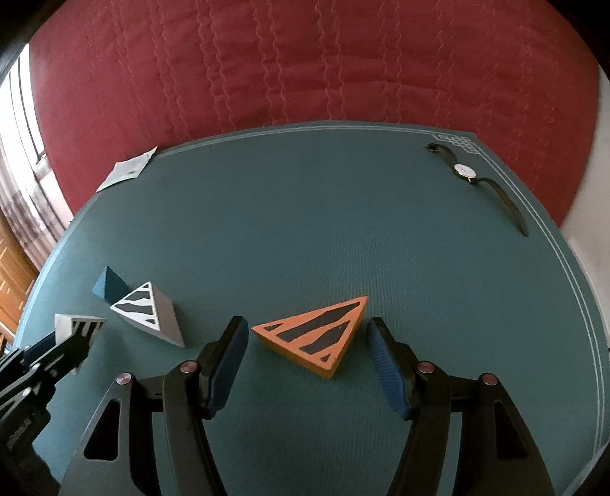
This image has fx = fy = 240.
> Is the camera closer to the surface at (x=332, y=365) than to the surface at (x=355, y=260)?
yes
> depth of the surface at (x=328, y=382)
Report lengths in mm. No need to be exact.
about 112mm
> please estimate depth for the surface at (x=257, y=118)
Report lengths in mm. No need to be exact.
about 350mm
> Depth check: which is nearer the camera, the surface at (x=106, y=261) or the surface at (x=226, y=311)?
the surface at (x=226, y=311)
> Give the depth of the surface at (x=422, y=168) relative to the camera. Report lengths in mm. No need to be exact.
about 237mm
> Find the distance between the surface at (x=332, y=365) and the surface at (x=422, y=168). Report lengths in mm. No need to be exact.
about 245mm
